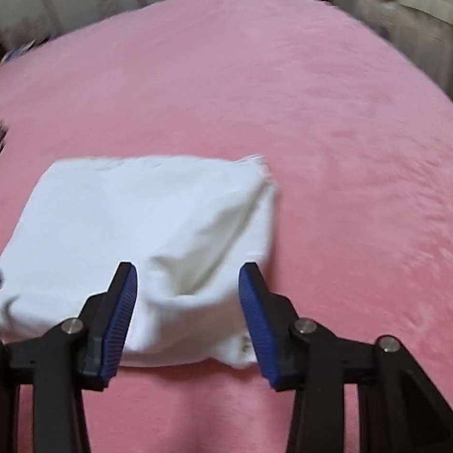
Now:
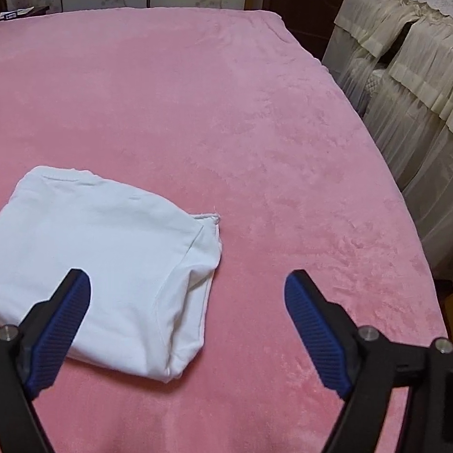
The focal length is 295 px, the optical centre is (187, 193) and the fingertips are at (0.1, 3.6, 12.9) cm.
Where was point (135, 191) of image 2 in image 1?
[169, 161]
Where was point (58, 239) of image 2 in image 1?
[90, 231]
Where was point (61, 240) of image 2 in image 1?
[93, 231]
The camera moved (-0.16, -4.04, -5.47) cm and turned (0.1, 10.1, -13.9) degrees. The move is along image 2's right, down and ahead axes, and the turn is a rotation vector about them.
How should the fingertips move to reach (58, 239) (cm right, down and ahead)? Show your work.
In image 1: (90, 231)
Lens distortion: too large to triangulate
Depth by eye ≈ 30.1 cm
Right of the camera ≈ -14.3 cm
Down from the camera ≈ 5.1 cm
Offset = (right, down, depth) - fingertips = (-14.3, 5.1, 30.1) - (0.1, 3.6, 12.9) = (-14.4, 1.5, 17.2) cm
Would the fingertips close on that exact spot? no
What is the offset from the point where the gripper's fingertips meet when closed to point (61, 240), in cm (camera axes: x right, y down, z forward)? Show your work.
In image 1: (93, 231)
Lens distortion: too large to triangulate
Depth by eye ≈ 30.1 cm
Right of the camera ≈ -13.8 cm
Down from the camera ≈ 5.2 cm
Offset = (right, down, depth) - fingertips = (-13.8, 5.2, 30.1) - (0.1, 3.6, 12.9) = (-13.9, 1.6, 17.2) cm
Would the fingertips close on that exact spot? no
